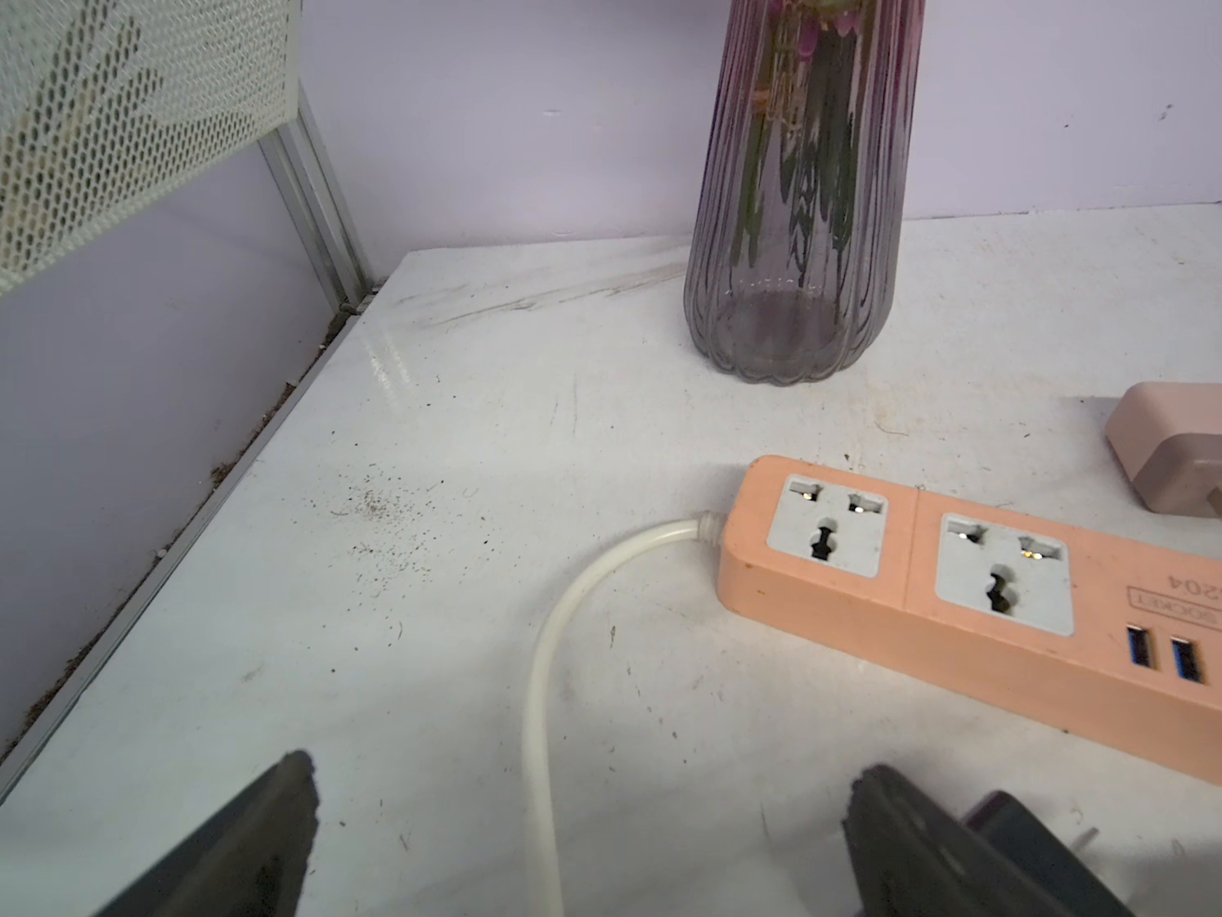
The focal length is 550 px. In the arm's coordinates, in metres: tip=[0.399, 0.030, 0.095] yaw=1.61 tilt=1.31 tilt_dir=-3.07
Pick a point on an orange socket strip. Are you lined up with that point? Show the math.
Orange socket strip: at (1210, 669)
Spot straight below the gripper: (626, 915)
Error right in the image: about 0.154 m
Error up in the image: about 0.037 m
Image right, in the arm's axes = (cos(yaw), sin(yaw)) = (cos(1.61), sin(1.61)) = (-0.039, 0.999)
Image up, in the arm's axes = (-sin(yaw), cos(yaw)) = (-0.999, -0.039)
Move = error right * image right + error up * image up = 0.154 * (-0.039, 0.999) + 0.037 * (-0.999, -0.039) = (-0.043, 0.152) m
Goal = tip + move = (0.399, 0.030) + (-0.043, 0.152) = (0.356, 0.182) m
Distance to move = sqrt((-0.043)^2 + 0.152^2) = 0.158 m
Lined up (within 0.02 m)? 0.158 >= 0.02, so no
